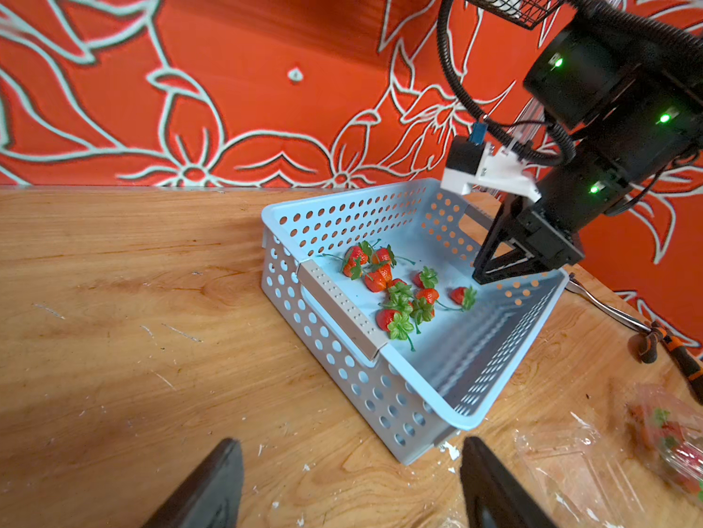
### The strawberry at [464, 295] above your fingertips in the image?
yes

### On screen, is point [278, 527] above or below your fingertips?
below

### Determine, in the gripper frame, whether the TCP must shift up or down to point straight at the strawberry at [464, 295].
down

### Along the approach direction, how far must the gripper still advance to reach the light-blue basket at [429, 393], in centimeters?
7.1 cm

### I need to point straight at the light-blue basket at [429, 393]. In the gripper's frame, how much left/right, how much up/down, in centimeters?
right 4.5 cm / down 5.1 cm

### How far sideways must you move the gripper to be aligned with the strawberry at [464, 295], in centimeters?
right 14.0 cm

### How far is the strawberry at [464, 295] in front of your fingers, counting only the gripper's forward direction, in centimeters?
27.5 cm

